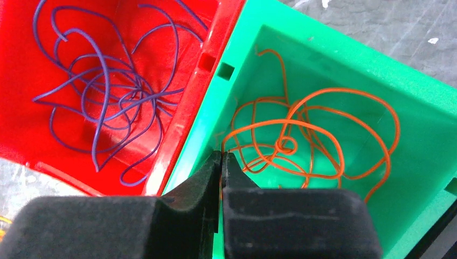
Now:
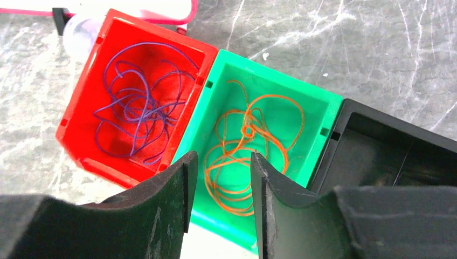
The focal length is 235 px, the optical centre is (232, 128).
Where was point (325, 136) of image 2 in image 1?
[453, 195]
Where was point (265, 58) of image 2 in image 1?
[326, 3]
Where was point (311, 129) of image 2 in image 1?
[411, 161]
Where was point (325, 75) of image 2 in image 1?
[432, 41]
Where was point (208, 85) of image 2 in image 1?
[224, 74]
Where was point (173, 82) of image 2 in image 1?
[167, 41]
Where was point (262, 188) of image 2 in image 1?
on the gripper
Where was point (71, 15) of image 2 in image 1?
out of view
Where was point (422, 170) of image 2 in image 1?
out of view
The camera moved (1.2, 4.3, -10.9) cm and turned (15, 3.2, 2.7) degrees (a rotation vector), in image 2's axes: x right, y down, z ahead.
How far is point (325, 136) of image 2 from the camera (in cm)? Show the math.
Match in image 1: (453, 195)
Lens distortion: small
Corrected for the turn = (453, 195) rotated by (-15, -3.2, -2.7) degrees = (456, 251)
Shift in x = 456 − 325 = 131 px
Pixels from centre = 456 − 232 = 224 px
Depth = (focal length × move right − pixels from centre × move ahead) / shift = (235 × 1.2 − 224 × (-10.9)) / 131 = (282 − (-2441.6)) / 131 = 2723.6 / 131 = 20.8 cm
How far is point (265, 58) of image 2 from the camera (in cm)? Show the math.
Match in image 1: (326, 3)
Lens distortion: small
Corrected for the turn = (326, 3) rotated by (-15, -3.2, -2.7) degrees = (299, 72)
Shift in x = 299 − 265 = 34 px
Pixels from centre = 299 − 232 = 67 px
Depth = (focal length × move right − pixels from centre × move ahead) / shift = (235 × 1.2 − 67 × (-10.9)) / 34 = (282 − (-730.3)) / 34 = 1012.3 / 34 = 29.8 cm
